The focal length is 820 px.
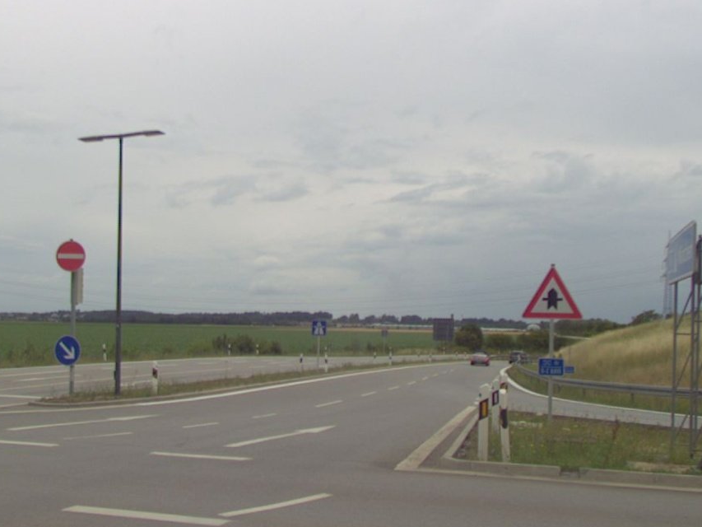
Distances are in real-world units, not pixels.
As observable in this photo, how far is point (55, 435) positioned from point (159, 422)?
3.24 m

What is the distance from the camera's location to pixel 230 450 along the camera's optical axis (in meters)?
11.8

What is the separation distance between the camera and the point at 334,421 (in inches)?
731

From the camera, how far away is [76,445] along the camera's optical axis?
11.8m

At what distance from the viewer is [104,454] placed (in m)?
11.0

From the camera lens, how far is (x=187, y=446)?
39.8 feet

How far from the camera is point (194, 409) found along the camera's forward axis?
20.2 metres

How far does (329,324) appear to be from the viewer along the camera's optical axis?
45.3 m

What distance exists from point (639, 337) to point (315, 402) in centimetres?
5817

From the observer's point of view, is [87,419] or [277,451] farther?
[87,419]

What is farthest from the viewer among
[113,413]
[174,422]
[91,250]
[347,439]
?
[91,250]

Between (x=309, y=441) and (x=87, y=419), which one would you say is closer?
(x=309, y=441)

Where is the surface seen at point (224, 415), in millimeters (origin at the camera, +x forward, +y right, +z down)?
(18819, -2973, 3447)

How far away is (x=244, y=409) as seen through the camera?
20828 mm

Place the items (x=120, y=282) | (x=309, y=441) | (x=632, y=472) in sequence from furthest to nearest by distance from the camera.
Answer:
1. (x=120, y=282)
2. (x=309, y=441)
3. (x=632, y=472)

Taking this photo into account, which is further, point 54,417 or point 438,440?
point 54,417

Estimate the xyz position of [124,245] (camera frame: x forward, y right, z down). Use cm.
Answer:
(1989, -561, -43)

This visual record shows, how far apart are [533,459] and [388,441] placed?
352 centimetres

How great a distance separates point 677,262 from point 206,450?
27.0 ft

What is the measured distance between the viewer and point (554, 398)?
35.2 metres

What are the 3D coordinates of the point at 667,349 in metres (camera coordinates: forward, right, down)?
(50.26, 18.24, 5.00)

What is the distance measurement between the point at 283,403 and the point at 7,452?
1312cm

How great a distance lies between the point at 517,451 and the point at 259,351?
67.4 m
